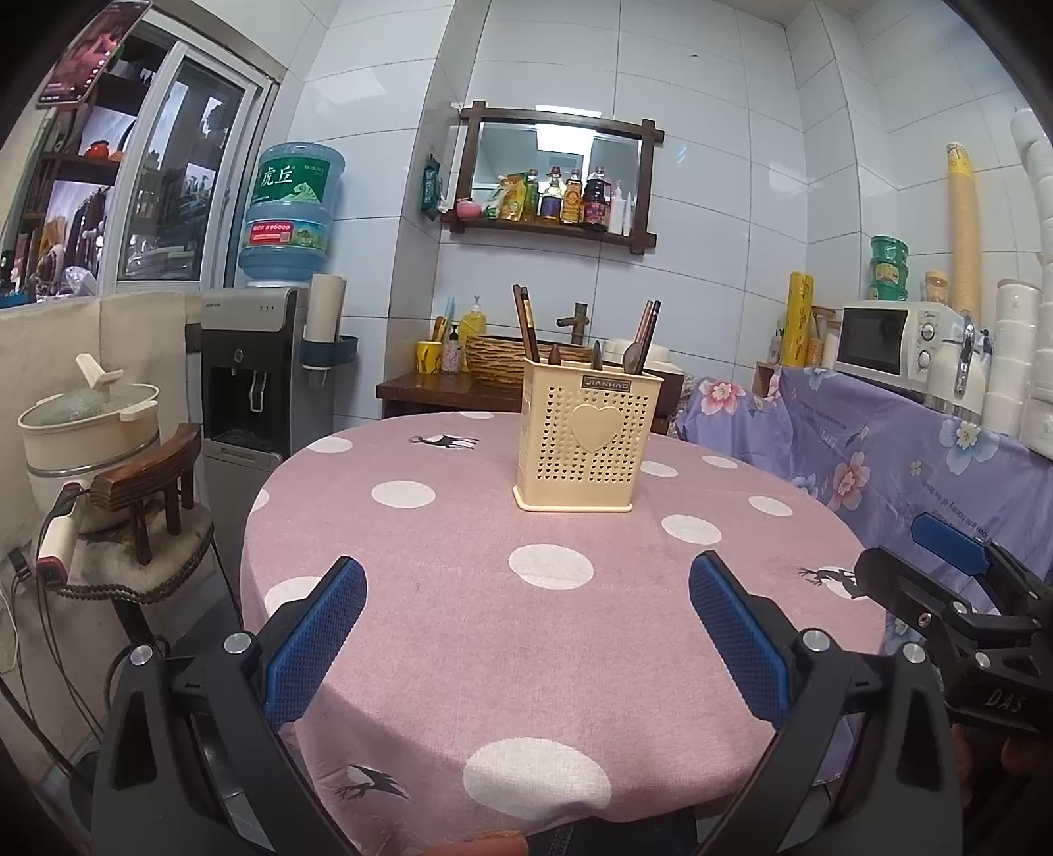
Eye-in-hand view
Looking through the camera, the spoon is about 45 centimetres away.
Checking the round pink polka-dot table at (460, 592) against the cream perforated utensil holder, the farther from the camera turns out to be the cream perforated utensil holder.
The breadth of the cream perforated utensil holder is about 14 centimetres.
